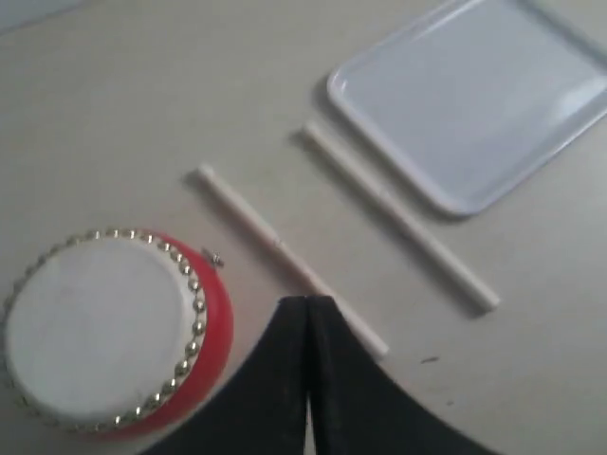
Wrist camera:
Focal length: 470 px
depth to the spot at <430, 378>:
0.35 m.
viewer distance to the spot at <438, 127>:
0.44 m.
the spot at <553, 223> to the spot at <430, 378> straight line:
0.17 m.
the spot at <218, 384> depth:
0.36 m.
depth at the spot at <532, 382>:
0.35 m.
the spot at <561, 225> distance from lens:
0.40 m.
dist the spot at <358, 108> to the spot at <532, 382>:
0.27 m.
